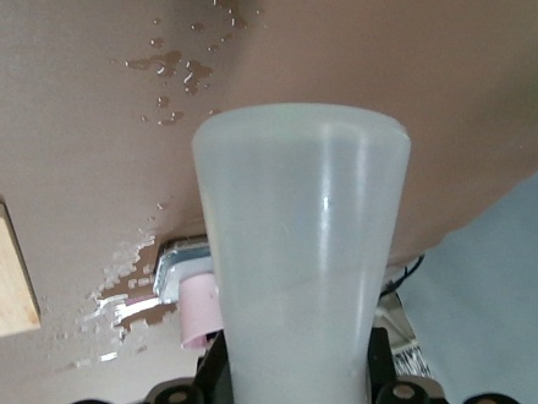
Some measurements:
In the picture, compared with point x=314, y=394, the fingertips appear higher.
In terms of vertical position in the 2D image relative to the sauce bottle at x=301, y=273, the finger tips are further down.
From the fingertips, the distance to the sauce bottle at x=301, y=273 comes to 5.8 cm.
